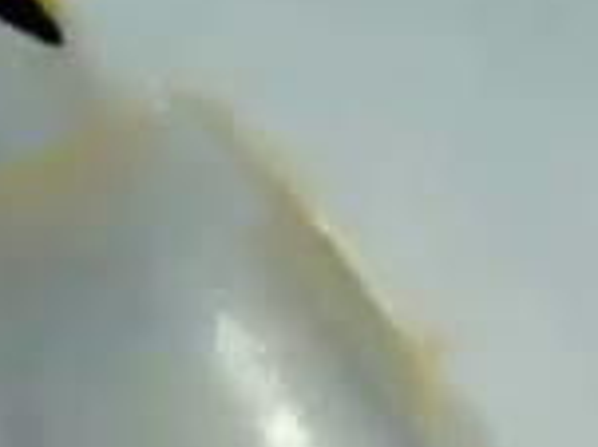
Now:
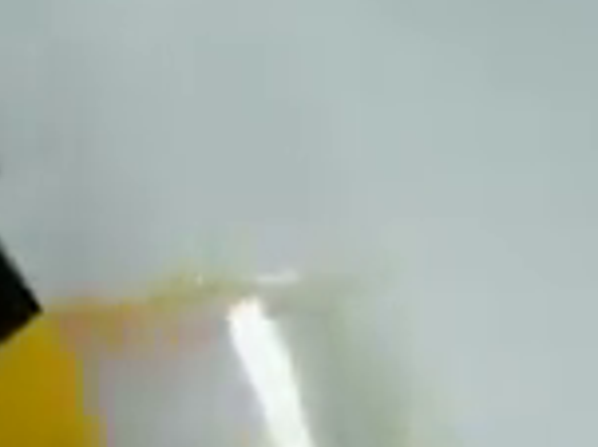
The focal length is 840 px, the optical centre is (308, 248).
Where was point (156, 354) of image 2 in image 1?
[104, 233]
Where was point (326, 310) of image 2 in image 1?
[238, 158]
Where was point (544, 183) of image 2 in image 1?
[395, 17]
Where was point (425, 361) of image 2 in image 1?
[331, 174]
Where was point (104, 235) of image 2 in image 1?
[35, 156]
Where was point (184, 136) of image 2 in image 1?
[82, 62]
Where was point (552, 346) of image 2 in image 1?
[434, 136]
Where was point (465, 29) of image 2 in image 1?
out of view
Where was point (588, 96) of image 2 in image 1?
out of view
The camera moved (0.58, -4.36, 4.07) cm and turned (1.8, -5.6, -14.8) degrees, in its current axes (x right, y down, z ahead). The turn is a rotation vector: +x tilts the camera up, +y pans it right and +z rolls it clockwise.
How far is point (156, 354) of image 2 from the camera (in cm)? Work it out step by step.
Match in image 1: (104, 233)
Lens distortion: small
Without the rotation = (104, 233) rotated by (-1.8, 5.6, 14.8) degrees = (195, 219)
Shift in y = 219 - 354 = -135 px
Pixels from centre = 219 - 248 = -29 px
Depth = (focal length × move down - pixels from centre × move ahead) / shift = (840 × (-4.36) - (-29) × 4.07) / (-135) = (-3662.4 - (-118.03)) / (-135) = -3544.37 / (-135) = 26.3 cm
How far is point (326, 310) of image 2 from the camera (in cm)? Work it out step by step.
Match in image 1: (238, 158)
Lens distortion: small
Without the rotation = (238, 158) rotated by (-1.8, 5.6, 14.8) degrees = (341, 180)
Shift in y = 180 - 310 = -130 px
Pixels from centre = 180 - 248 = -68 px
Depth = (focal length × move down - pixels from centre × move ahead) / shift = (840 × (-4.36) - (-68) × 4.07) / (-130) = (-3662.4 - (-276.76)) / (-130) = -3385.64 / (-130) = 26.0 cm
